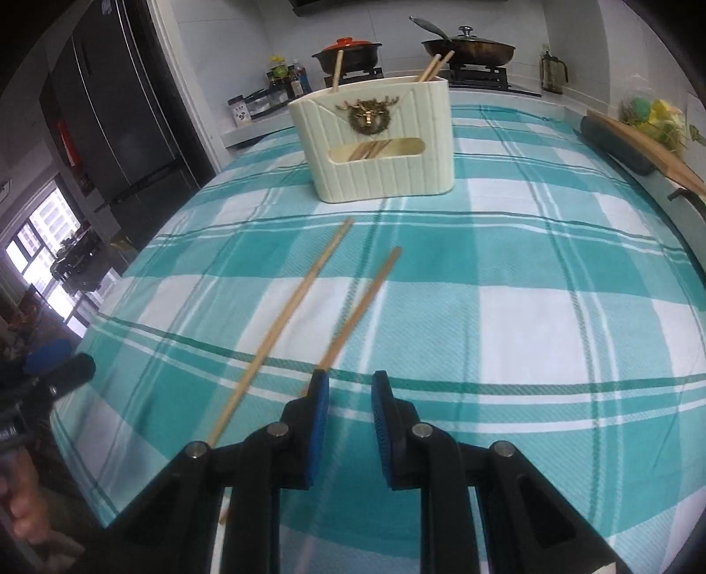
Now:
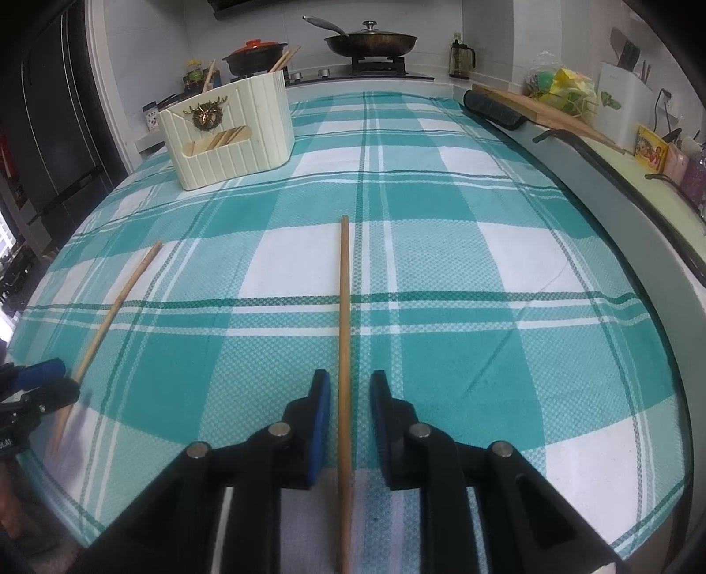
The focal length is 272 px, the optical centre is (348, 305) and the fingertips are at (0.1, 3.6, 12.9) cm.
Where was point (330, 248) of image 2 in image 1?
[559, 323]
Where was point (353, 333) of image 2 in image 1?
[594, 425]
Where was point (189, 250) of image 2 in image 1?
[377, 296]
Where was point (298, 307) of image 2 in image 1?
[548, 397]
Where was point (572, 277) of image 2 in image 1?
[703, 357]
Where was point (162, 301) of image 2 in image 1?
[360, 373]
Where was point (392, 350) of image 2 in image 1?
[618, 440]
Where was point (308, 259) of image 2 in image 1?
[544, 337]
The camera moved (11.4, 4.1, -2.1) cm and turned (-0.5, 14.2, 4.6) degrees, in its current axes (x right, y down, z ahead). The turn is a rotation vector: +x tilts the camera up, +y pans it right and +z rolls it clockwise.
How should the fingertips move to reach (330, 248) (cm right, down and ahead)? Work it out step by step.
Same point in image 1: (559, 323)
Lens distortion: too large to triangulate
Depth by eye ≈ 18.9 cm
Right of the camera = (x − centre x) × depth / focal length = (330 − 348) × 18.9 / 272 = -1.3 cm
Down from the camera = (y − centre y) × depth / focal length = (248 − 305) × 18.9 / 272 = -4.0 cm
From the fingertips = (right, down, depth) − fingertips = (-1.3, -4.0, 18.9) − (0.1, 3.6, 12.9) = (-1.4, -7.6, 6.0) cm
Between the fingers? no
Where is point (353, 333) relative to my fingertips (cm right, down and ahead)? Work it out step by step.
Same point in image 1: (594, 425)
Lens distortion: too large to triangulate
Depth by eye ≈ 14.5 cm
Right of the camera = (x − centre x) × depth / focal length = (353 − 348) × 14.5 / 272 = 0.3 cm
Down from the camera = (y − centre y) × depth / focal length = (333 − 305) × 14.5 / 272 = 1.5 cm
From the fingertips = (right, down, depth) − fingertips = (0.3, 1.5, 14.5) − (0.1, 3.6, 12.9) = (0.2, -2.1, 1.6) cm
Between the fingers? no
